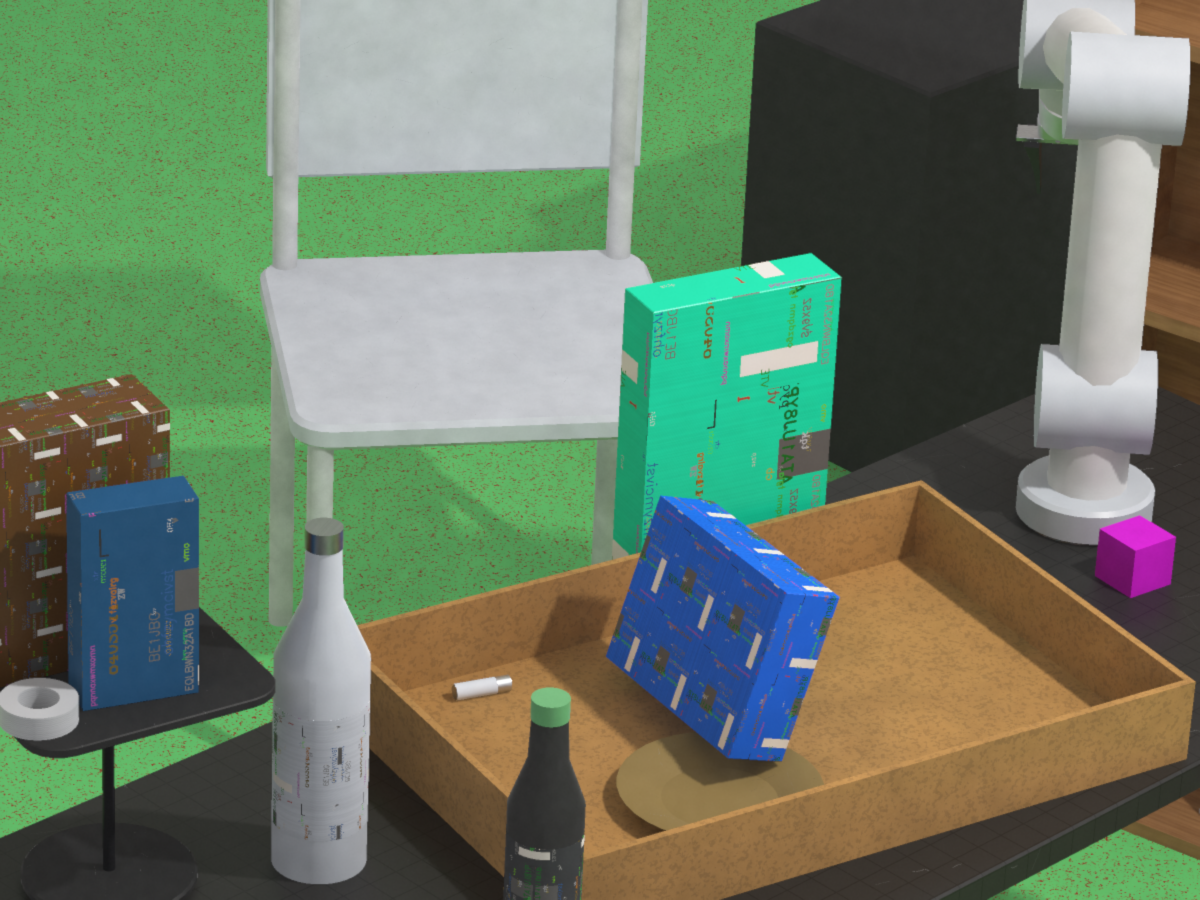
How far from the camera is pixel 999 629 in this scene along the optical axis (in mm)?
4130

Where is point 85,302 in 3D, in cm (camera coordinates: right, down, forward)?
(-68.1, -19.5, 624.5)

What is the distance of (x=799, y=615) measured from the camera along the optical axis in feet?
12.561

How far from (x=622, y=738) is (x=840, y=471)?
1.998 m

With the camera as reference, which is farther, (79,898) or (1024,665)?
(1024,665)

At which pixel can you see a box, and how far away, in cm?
[133,592], 354.0 cm

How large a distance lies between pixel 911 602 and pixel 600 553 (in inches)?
54.60

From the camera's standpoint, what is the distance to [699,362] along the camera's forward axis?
404.5 centimetres

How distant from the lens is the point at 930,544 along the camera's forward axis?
4215mm

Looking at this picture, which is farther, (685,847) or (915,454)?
(915,454)

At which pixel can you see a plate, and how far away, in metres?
[704, 780], 3.878 metres

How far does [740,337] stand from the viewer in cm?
405.4

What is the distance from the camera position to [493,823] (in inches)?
147.41

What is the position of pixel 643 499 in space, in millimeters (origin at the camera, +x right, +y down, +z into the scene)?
(38, 43, 4083)

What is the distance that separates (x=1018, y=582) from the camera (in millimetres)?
4105

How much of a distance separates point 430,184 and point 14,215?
23.13 inches

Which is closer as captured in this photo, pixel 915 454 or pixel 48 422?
pixel 48 422

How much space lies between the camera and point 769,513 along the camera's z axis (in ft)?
13.632

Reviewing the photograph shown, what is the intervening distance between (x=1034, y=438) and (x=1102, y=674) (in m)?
0.340
